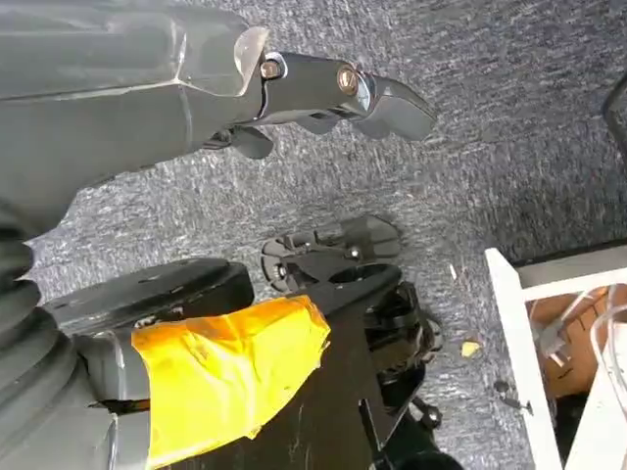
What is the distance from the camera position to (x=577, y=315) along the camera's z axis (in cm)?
55.2

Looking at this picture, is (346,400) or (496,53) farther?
(496,53)

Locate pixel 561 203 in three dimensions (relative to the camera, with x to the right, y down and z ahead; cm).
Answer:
(33.7, -4.3, 55.4)

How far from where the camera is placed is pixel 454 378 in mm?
648

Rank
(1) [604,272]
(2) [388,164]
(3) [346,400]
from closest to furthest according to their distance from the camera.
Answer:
1. (3) [346,400]
2. (1) [604,272]
3. (2) [388,164]

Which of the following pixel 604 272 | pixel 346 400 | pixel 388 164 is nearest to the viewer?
pixel 346 400

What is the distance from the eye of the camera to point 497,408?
63.9cm

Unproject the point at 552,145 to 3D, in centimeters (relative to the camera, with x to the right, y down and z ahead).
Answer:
(31.7, -11.9, 54.5)

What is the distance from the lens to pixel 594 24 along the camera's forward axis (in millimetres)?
507

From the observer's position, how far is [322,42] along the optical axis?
598 millimetres

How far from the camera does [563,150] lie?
0.54m

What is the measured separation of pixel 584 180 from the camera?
1.779 ft

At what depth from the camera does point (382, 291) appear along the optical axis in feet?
0.83

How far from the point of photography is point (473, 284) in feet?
2.00

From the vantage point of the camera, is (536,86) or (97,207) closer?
(536,86)

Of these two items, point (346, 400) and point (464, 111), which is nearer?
point (346, 400)

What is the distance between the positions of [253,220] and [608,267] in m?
0.49

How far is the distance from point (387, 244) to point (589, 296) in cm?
27.8

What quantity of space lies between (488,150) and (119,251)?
64.7cm

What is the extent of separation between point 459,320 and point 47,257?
769 mm

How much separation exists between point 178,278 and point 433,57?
0.52 m

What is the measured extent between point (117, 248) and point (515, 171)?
67.8 centimetres

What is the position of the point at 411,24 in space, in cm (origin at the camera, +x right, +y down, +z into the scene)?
(13.4, -28.5, 56.2)
